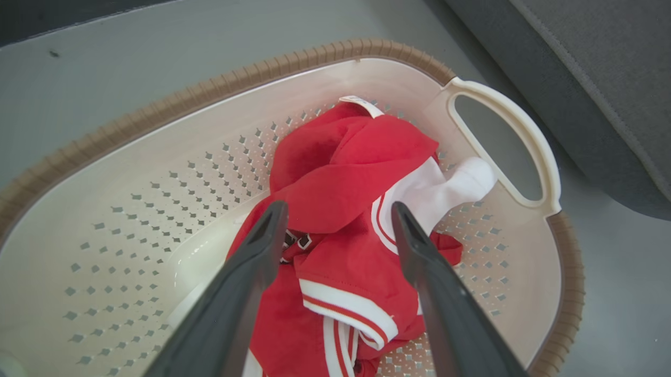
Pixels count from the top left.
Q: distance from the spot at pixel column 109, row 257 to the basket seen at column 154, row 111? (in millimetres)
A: About 118 millimetres
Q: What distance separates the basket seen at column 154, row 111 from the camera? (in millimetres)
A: About 141 millimetres
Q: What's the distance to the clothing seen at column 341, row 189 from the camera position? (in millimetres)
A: About 161 millimetres
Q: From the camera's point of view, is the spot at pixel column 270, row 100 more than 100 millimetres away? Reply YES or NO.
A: YES
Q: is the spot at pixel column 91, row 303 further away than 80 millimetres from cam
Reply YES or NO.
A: YES
